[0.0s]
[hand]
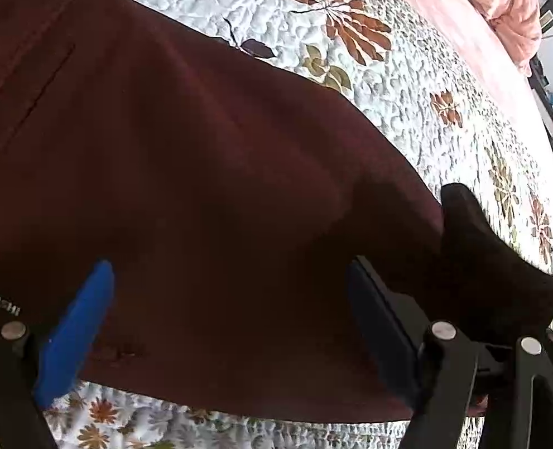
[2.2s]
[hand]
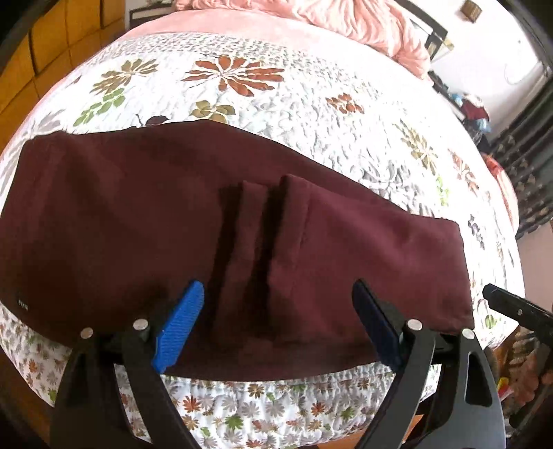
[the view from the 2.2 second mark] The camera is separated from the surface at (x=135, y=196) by 0.142 m.
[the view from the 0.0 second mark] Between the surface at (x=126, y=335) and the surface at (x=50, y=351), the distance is 0.073 m.
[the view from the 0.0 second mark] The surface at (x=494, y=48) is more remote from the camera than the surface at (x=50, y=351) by 0.824 m.
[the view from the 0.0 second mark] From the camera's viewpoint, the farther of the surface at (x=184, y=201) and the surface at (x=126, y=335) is the surface at (x=184, y=201).
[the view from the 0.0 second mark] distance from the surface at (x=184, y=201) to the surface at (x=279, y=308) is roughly 0.073 m
